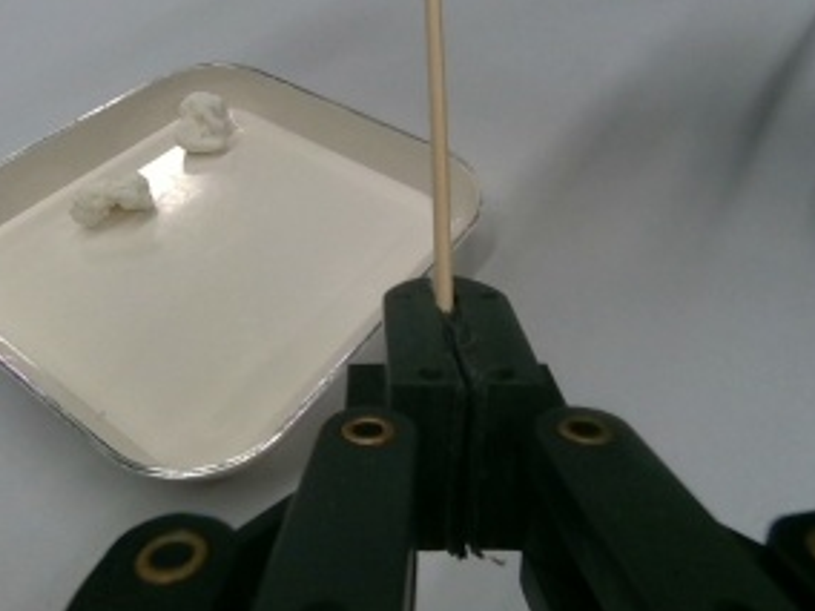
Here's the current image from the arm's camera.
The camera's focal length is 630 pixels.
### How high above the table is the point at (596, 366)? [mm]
0 mm

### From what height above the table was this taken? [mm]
156 mm

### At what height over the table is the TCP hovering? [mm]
65 mm

